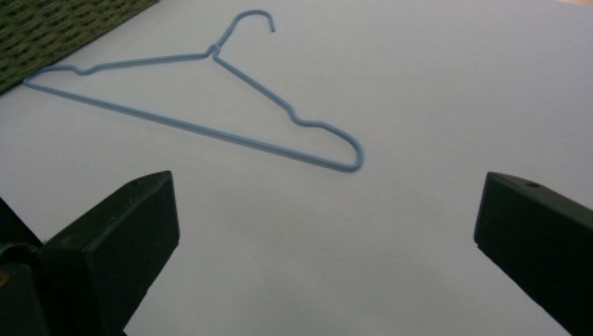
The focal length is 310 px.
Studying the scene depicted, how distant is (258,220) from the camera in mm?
228

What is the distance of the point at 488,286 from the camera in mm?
187

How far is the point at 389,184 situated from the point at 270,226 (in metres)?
0.096

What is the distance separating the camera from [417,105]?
0.275m

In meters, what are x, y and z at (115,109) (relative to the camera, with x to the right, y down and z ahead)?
(-0.185, -0.059, 0.310)

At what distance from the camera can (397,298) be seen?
0.188 metres

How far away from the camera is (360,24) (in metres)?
0.353

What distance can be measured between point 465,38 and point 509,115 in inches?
4.39

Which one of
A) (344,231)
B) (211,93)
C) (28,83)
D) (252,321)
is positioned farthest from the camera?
(28,83)

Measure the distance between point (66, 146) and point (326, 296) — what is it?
276 millimetres

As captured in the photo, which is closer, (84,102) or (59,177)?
(59,177)

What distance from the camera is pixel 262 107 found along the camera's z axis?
11.57 inches

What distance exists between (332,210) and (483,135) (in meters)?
0.143

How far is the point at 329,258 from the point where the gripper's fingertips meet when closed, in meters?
0.110

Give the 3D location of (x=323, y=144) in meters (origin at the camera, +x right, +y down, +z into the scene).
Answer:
(0.024, -0.020, 0.262)

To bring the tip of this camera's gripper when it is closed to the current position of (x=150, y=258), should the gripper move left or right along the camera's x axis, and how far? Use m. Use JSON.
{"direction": "left", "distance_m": 0.045}

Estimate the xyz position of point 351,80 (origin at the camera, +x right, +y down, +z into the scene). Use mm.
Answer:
(55, -87, 302)

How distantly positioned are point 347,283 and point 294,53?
0.246m

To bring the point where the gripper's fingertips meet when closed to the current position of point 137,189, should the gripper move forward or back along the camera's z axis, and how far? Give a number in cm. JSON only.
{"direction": "back", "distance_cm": 3.4}

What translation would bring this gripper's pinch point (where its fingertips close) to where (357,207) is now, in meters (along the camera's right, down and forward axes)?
(0.037, 0.023, 0.113)

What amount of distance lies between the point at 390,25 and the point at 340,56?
7.8 cm

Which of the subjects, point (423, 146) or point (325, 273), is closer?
point (325, 273)

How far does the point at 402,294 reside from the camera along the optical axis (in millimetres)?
189

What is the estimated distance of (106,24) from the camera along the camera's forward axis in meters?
0.389

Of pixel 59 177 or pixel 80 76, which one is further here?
pixel 80 76

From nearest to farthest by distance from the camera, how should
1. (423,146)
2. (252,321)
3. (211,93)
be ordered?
1. (252,321)
2. (423,146)
3. (211,93)

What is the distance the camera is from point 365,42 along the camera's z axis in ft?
1.095
